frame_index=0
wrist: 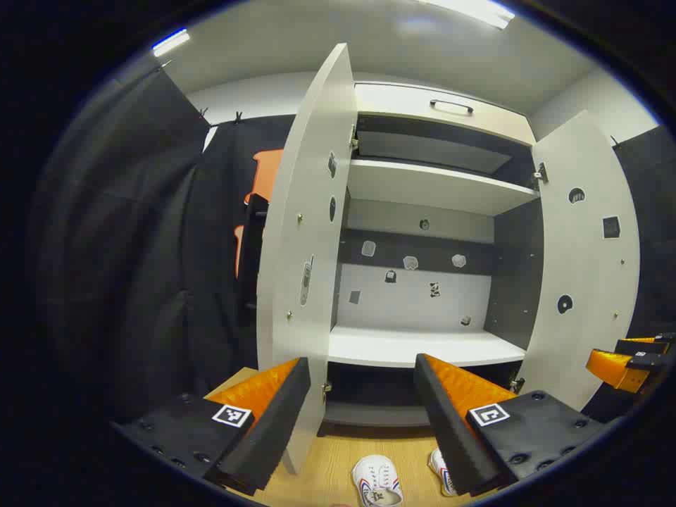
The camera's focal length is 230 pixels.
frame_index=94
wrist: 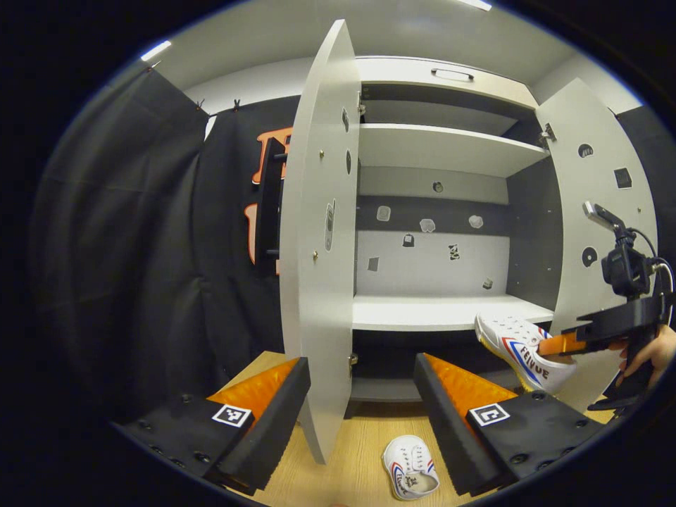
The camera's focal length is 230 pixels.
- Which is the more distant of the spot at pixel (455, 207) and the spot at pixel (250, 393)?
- the spot at pixel (455, 207)
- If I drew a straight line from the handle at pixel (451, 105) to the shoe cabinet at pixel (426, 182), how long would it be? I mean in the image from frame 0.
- around 30 centimeters
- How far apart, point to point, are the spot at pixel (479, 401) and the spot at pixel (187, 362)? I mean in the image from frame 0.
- around 99 centimeters
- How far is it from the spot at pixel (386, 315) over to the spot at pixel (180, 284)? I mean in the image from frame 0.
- around 76 centimeters
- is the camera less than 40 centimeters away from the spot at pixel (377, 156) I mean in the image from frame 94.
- no
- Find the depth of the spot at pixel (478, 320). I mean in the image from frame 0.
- around 55 centimeters
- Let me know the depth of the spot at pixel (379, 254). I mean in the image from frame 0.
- around 60 centimeters
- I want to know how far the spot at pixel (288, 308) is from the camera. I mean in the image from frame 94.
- around 14 centimeters
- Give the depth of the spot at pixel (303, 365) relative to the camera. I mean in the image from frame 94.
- around 13 centimeters
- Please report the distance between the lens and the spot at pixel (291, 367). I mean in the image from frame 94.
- around 13 centimeters
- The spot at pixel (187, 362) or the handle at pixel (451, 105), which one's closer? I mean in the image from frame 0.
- the handle at pixel (451, 105)
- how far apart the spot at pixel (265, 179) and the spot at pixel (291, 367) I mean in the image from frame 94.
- around 16 centimeters
